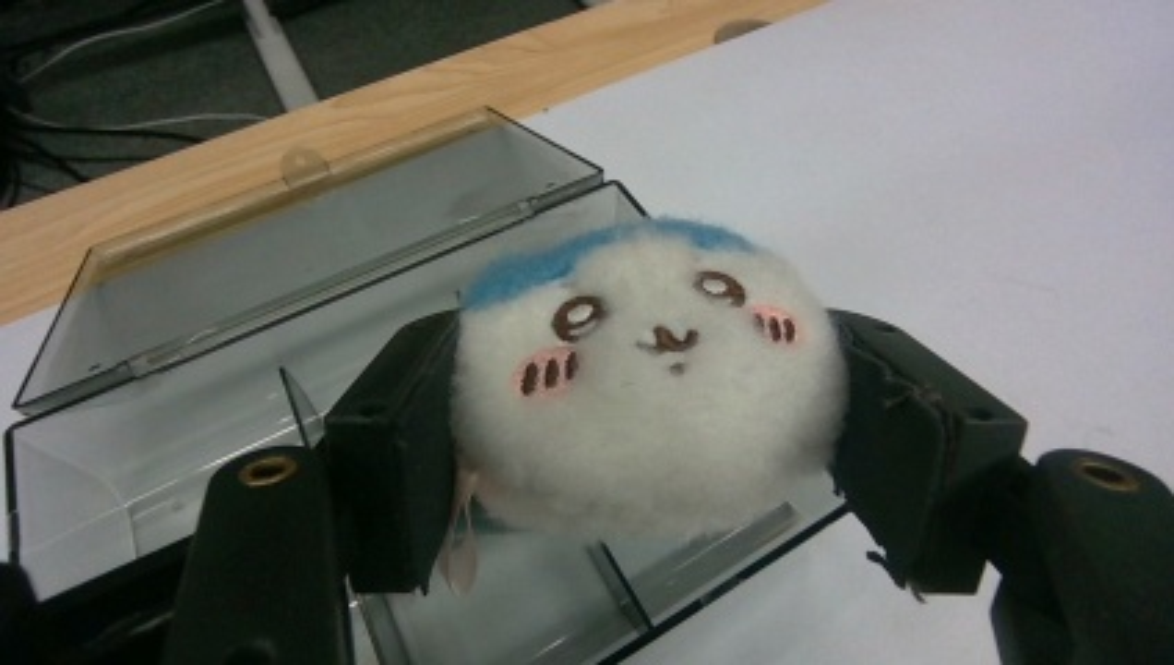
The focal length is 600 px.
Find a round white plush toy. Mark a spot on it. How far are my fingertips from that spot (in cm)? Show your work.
Where the fingertips would meet: pixel (638, 373), depth ~ 11.4 cm
Round white plush toy: pixel (649, 383), depth ~ 7.0 cm
Forward = object depth - fingertip depth = 7.0 - 11.4 = -4.4 cm
Right of the fingertips ~ -0.2 cm
Down from the fingertips ~ -0.2 cm
Total distance = sqrt(forward**2 + right**2 + down**2) = sqrt((-4.4)**2 + (-0.2)**2 + (-0.2)**2) = 4.4 cm
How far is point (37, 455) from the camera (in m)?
0.155
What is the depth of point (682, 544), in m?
0.178
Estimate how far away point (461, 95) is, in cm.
33.0
